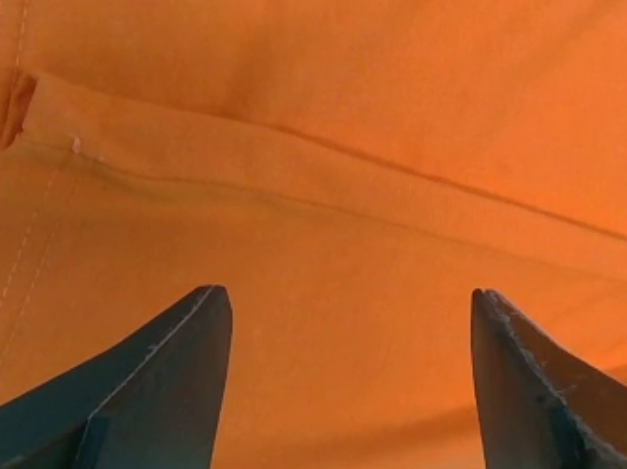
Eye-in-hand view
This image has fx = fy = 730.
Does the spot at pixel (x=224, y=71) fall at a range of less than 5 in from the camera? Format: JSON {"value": false}
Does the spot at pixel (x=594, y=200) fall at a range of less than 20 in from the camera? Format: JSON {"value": true}
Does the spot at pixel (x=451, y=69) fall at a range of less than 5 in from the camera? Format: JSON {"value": false}
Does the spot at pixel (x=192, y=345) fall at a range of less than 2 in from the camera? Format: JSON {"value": false}
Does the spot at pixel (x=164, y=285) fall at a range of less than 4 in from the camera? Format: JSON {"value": false}
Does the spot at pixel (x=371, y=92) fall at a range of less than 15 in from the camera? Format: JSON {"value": true}
